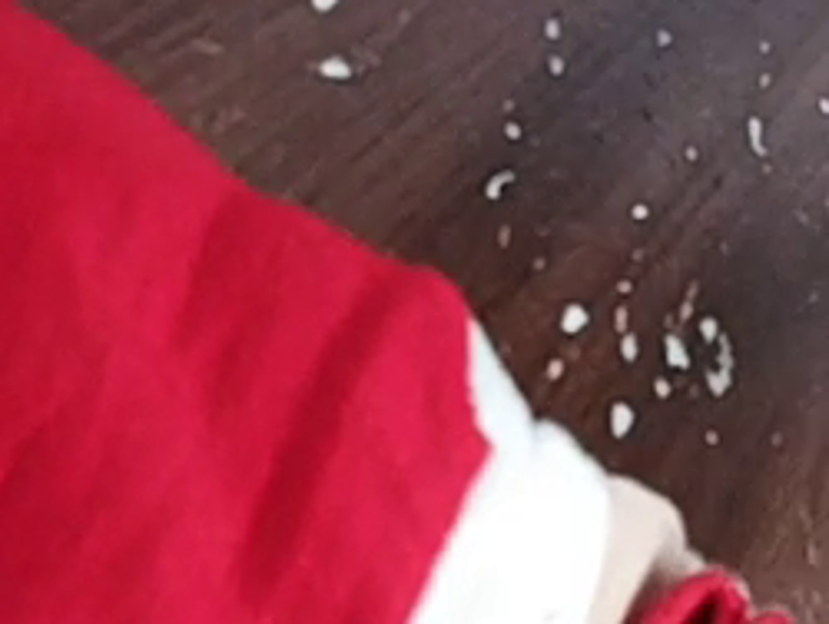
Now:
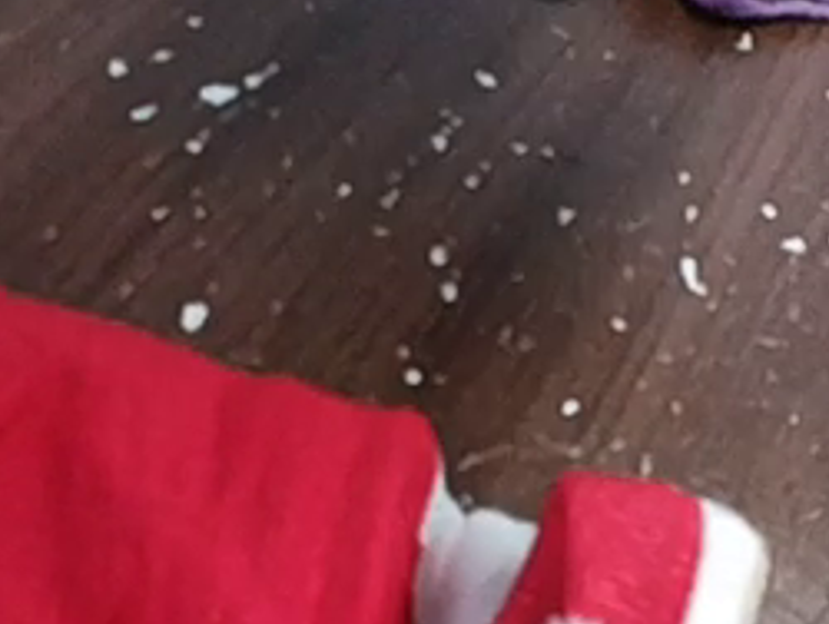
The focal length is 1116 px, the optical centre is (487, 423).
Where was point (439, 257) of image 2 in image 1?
[553, 31]
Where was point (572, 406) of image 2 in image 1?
[641, 211]
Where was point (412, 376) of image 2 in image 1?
[512, 131]
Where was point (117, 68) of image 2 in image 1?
out of view
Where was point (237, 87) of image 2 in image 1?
out of view
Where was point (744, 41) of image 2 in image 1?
out of view
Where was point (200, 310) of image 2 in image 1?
out of view
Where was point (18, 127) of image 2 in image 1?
out of view
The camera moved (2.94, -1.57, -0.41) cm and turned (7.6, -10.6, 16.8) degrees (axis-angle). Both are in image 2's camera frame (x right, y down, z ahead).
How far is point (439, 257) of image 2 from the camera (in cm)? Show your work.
Match in image 1: (553, 31)
Lens distortion: too large to triangulate
Estimated depth ≈ 15.2 cm
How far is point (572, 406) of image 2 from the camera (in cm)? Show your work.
Match in image 1: (641, 211)
Lens distortion: small
Without the rotation = (641, 211) rotated by (-7.6, 10.6, -16.8) degrees = (803, 288)
Disparity in x = 803 - 572 = 231 px
Pixels from centre = 803 - 487 = 316 px
Depth = (focal length × move right - pixels from centre × move ahead) / disparity = (1116 × 2.94 - 316 × (-0.41)) / 231 = (3281.04 - (-129.56)) / 231 = 3410.6 / 231 = 14.8 cm
